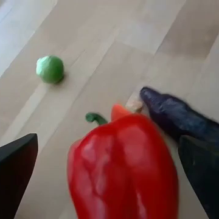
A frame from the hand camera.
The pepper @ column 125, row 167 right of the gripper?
yes
